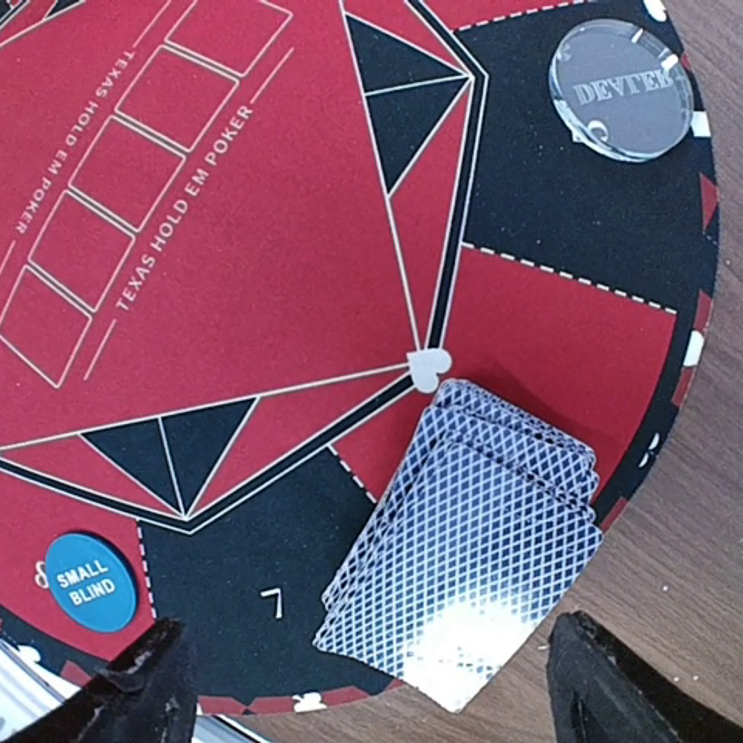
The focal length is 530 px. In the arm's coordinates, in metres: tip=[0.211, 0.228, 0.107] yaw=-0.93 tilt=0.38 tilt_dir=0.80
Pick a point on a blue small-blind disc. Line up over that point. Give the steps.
Blue small-blind disc: pixel (89, 582)
Going straight down, the gripper lands at: (383, 538)
Offset right in the image ≈ -0.130 m
Offset up in the image ≈ -0.042 m
Image right, in the arm's axes = (cos(yaw), sin(yaw)) = (cos(-0.93), sin(-0.93)) = (0.598, -0.802)
Image up, in the arm's axes = (-sin(yaw), cos(yaw)) = (0.802, 0.598)
Move = offset right × image right + offset up × image up = -0.130 × (0.598, -0.802) + (-0.042) × (0.802, 0.598) = (-0.111, 0.079) m
Target = tip + move = (0.211, 0.228) + (-0.111, 0.079) = (0.100, 0.307) m
Length of the move = √((-0.111)² + 0.079²) = 0.136 m
Lined up before the move (within 0.02 m)? 0.136 ≥ 0.02, so no
